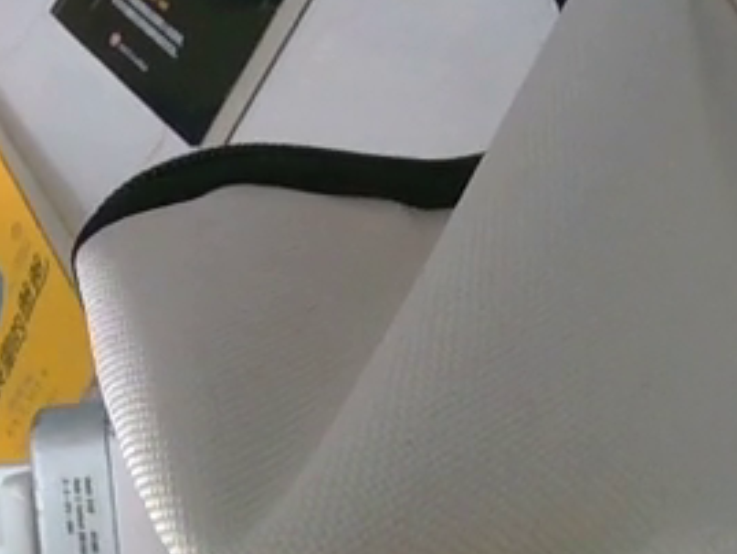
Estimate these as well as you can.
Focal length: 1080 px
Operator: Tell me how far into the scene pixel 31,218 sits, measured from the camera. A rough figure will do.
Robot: 21 in
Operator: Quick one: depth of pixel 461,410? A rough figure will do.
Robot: 4 in
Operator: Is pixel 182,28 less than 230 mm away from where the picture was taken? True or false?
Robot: False
